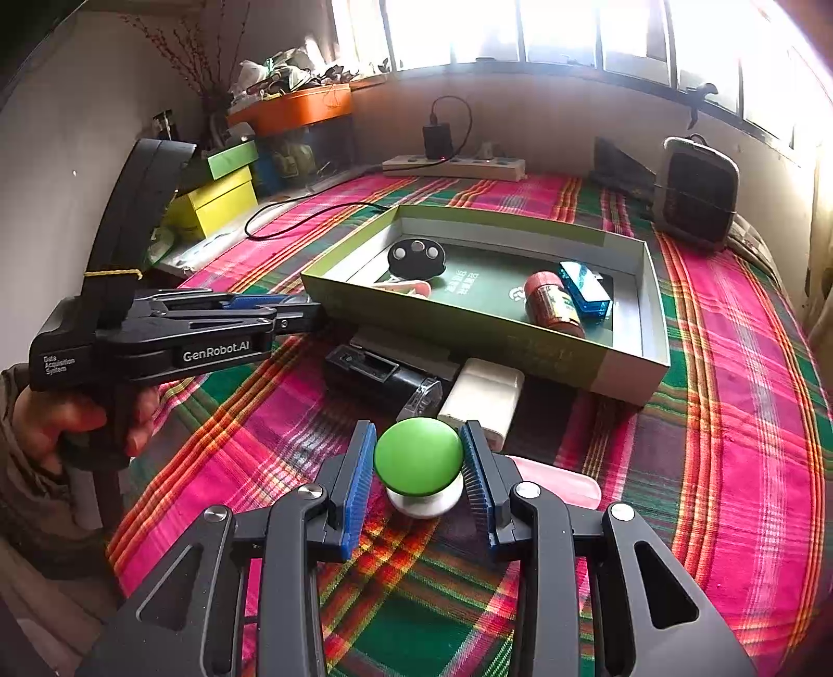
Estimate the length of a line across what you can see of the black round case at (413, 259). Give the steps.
Real size: about 4.6 cm
Edge pixels: (387, 259), (445, 259)
Apparent size = 445 - 387 = 58 px
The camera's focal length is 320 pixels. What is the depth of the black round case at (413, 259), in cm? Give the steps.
Depth = focal length * real size / apparent size = 320 * 4.6 / 58 = 25.4 cm
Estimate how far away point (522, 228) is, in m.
0.260
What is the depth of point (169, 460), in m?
0.157
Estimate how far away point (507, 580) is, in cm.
10.2
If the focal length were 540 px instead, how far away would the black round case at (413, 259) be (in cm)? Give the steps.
Depth = focal length * real size / apparent size = 540 * 4.6 / 58 = 42.8 cm
